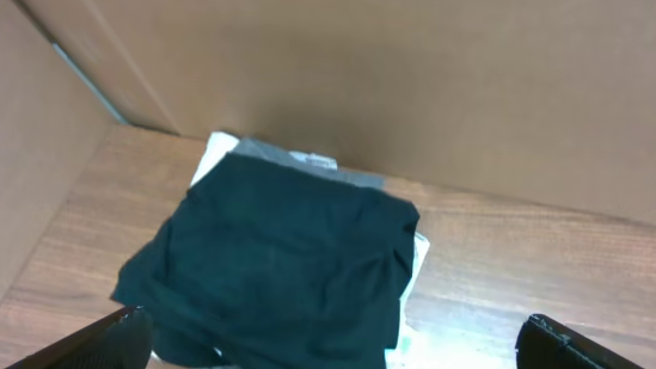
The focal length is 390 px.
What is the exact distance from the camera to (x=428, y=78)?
377 mm

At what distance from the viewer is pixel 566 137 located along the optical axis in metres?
0.409

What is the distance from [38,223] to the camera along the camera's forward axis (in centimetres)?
52.5

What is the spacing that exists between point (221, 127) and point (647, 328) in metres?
0.616

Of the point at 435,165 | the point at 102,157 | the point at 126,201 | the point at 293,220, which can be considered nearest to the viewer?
the point at 293,220

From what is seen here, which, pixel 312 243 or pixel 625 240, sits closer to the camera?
pixel 312 243

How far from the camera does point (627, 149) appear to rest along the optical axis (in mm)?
405

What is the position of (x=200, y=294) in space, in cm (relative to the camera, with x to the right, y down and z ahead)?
(-11.4, 9.8, 34.6)

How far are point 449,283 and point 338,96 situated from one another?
0.276m

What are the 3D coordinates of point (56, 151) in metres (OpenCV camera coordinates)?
(-0.366, -0.045, 0.529)

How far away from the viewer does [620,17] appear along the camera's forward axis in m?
0.281

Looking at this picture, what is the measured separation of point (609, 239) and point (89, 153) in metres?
0.767

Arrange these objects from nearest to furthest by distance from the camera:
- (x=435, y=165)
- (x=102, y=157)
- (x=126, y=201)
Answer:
(x=435, y=165)
(x=126, y=201)
(x=102, y=157)

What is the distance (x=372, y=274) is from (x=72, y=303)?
39.3 cm

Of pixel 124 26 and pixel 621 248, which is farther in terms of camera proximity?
pixel 621 248

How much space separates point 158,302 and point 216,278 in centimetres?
5.3

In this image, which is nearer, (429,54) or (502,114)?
(429,54)

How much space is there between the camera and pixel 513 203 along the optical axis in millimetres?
554

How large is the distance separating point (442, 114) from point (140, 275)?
0.342m

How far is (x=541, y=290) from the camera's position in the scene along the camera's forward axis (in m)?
0.491

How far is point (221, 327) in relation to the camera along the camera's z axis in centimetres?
33.7

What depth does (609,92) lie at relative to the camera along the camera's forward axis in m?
0.343

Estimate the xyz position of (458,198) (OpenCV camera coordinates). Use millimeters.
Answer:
(189, 21, 559)
